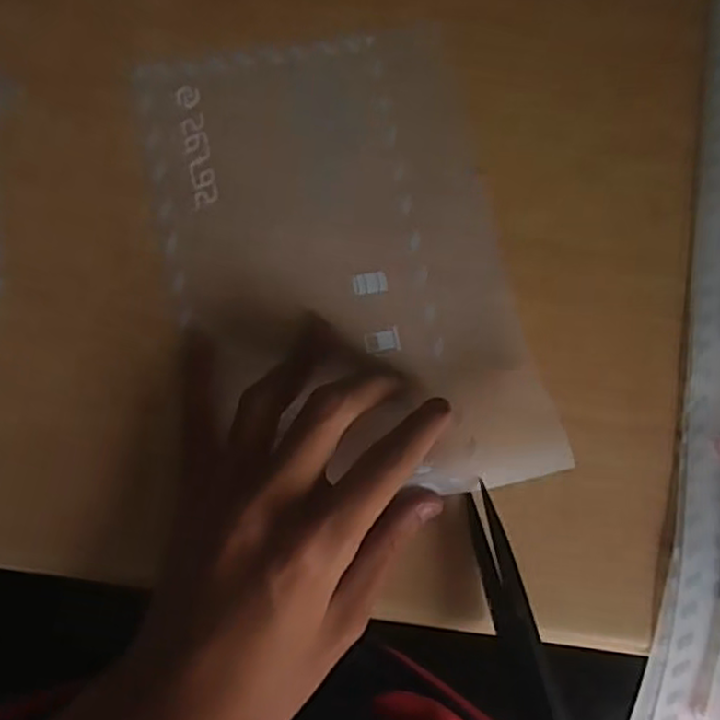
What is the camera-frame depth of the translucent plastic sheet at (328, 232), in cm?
28.6
